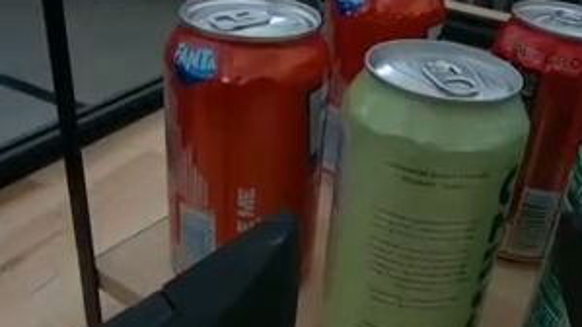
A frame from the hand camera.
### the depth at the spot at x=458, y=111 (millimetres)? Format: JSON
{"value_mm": 193}

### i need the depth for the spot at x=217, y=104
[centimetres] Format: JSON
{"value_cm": 23.4}

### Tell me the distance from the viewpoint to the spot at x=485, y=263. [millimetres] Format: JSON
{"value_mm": 221}

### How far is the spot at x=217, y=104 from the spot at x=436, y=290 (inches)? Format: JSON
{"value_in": 4.1}

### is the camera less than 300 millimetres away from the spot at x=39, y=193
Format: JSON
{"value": false}

